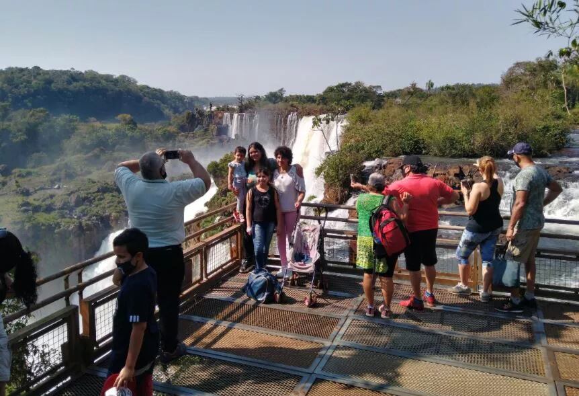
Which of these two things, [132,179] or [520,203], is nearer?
[132,179]

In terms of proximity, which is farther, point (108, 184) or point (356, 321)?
point (108, 184)

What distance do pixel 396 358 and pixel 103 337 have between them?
2647mm

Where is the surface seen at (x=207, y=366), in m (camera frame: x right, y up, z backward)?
(-0.70, -1.44, -3.95)

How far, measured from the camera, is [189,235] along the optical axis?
17.2 feet

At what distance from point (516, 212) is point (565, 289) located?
1.41 metres

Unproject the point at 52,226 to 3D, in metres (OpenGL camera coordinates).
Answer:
(-29.55, -3.52, -57.56)

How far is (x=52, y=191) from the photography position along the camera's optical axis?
70625 mm

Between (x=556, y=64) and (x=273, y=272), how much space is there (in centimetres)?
4209

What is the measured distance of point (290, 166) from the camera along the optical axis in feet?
19.0

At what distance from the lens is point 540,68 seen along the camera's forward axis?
43.0 metres

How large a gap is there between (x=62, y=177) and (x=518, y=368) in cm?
8540

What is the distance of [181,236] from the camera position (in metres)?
3.76

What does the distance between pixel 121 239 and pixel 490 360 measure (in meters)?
3.26

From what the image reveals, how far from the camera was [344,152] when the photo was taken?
23688 mm

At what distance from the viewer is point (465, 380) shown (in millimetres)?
3682

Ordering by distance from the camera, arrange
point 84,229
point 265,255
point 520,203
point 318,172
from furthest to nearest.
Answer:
1. point 84,229
2. point 318,172
3. point 265,255
4. point 520,203

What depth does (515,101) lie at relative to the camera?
94.4ft

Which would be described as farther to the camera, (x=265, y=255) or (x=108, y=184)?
(x=108, y=184)

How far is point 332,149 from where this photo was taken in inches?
1166

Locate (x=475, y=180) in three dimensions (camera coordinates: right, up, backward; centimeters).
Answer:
(727, 68, -1798)

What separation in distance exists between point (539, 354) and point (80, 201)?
226 ft

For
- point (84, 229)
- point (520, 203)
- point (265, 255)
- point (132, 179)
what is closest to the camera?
point (132, 179)
